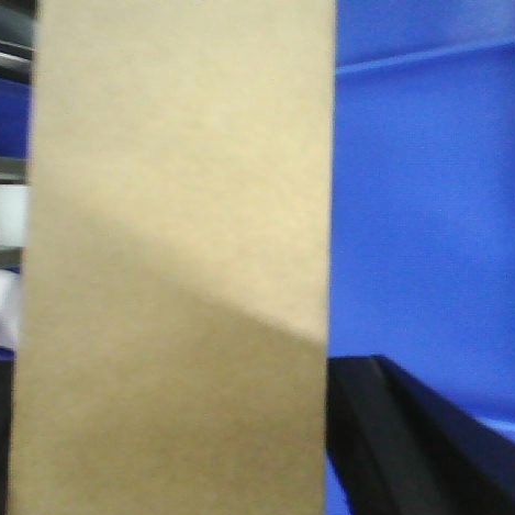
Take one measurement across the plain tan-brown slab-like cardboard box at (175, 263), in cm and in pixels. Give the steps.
Real size: about 5.0 cm
Edges: (26, 260), (327, 267)
Apparent size = sqrt((327 - 26)^2 + (267 - 260)^2) = 301 px
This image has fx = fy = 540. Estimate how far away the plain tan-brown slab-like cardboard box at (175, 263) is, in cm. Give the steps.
Depth = focal length * real size / apparent size = 540 * 5.0 / 301 = 9.0 cm
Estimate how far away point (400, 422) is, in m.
0.09
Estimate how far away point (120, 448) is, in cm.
8.7
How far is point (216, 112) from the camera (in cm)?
9.0
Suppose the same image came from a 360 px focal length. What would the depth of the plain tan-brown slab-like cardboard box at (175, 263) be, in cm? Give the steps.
Depth = focal length * real size / apparent size = 360 * 5.0 / 301 = 6.0 cm
